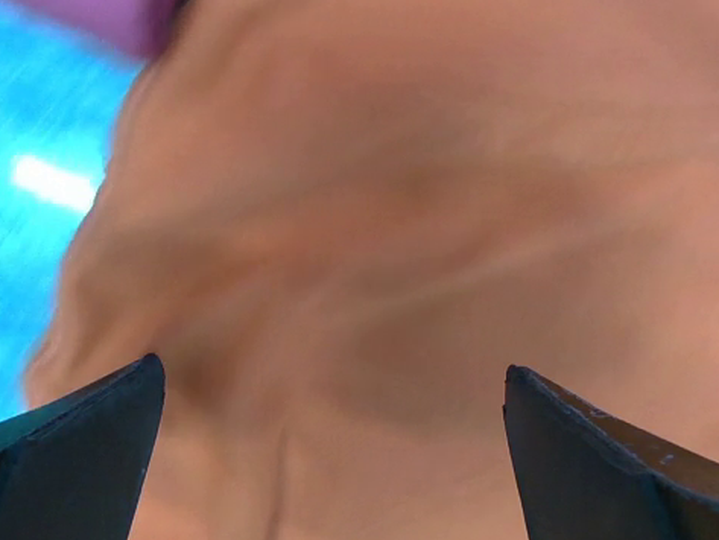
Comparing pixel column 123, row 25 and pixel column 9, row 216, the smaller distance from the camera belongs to pixel column 123, row 25.
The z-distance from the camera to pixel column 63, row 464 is 0.10 metres.
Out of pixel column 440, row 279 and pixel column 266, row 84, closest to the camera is pixel column 266, row 84.
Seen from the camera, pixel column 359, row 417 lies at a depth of 0.17 metres.
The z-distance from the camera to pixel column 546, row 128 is 0.15 metres.
